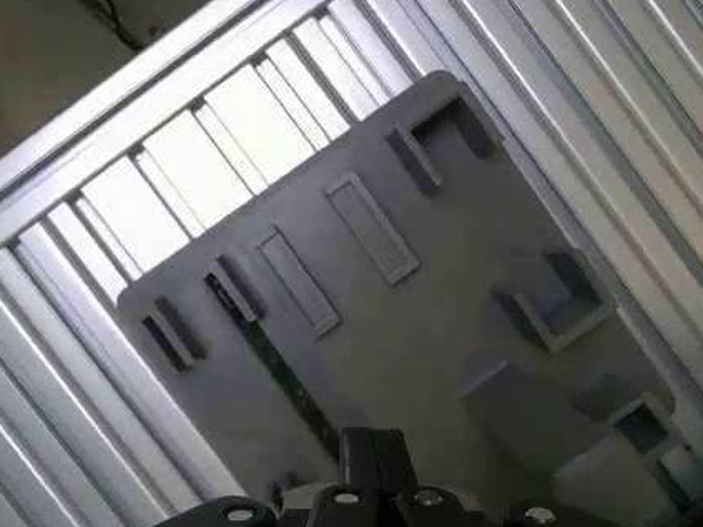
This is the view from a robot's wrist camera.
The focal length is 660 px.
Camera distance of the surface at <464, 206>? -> Maybe 0.334 m.
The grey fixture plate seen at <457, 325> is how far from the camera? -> The grey fixture plate seen at <457, 325> sits about 0.336 m away.
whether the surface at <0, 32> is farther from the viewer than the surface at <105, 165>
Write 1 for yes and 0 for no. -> 1
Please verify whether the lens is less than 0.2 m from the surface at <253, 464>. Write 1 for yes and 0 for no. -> 0
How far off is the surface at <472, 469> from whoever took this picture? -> Maybe 0.340 m.
